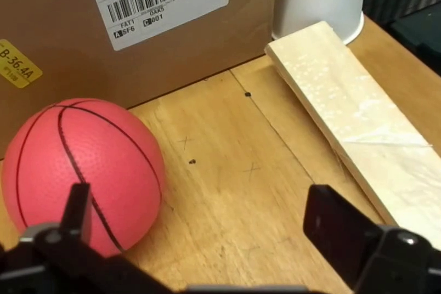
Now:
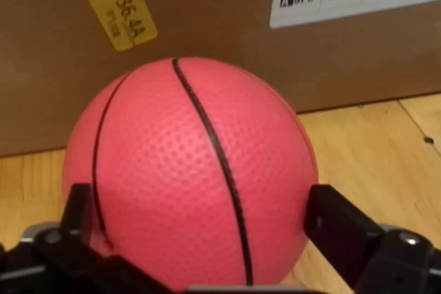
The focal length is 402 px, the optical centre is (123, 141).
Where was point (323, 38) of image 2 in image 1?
[154, 47]
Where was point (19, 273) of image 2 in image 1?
on the gripper
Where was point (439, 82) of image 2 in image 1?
[250, 52]
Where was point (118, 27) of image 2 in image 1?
[14, 75]
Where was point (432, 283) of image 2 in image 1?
on the gripper
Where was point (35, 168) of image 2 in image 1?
out of view
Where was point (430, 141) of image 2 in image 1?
[249, 95]
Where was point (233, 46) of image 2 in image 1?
[96, 66]
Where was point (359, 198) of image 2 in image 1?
[204, 145]
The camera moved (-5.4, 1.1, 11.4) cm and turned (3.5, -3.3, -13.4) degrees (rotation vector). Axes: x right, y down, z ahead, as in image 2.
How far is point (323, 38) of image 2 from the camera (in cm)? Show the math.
Match in image 1: (154, 47)
Lens distortion: small
Without the rotation = (154, 47) rotated by (-3.5, 3.3, 13.4) degrees = (195, 84)
Disparity in x = 195 - 323 = -128 px
Pixels from centre = 195 - 123 = 72 px
Depth = (focal length * move right - pixels from centre * move ahead) / disparity = (402 * (-5.4) - 72 * 11.4) / (-128) = (-2170.8 - 820.8) / (-128) = -2991.6 / (-128) = 23.4 cm
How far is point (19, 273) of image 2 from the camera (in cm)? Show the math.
Match in image 1: it moves with the camera, so can't triangulate
Depth by eye ≈ 11.0 cm
